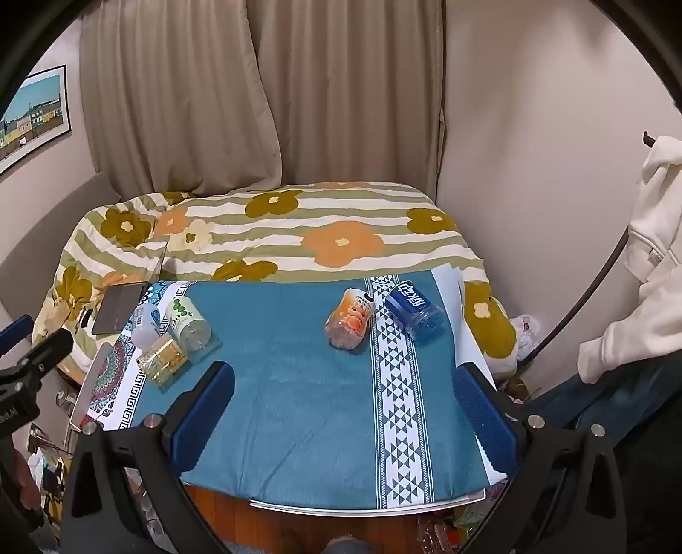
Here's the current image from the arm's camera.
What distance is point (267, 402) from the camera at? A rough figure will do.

I'd estimate 34 centimetres.

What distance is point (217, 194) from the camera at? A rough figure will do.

I'd estimate 143 centimetres.

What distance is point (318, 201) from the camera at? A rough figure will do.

I'd estimate 115 centimetres.

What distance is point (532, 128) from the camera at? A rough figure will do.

I'd estimate 57 centimetres.

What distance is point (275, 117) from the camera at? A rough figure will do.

I'd estimate 114 centimetres.

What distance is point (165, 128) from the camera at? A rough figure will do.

I'd estimate 105 centimetres.

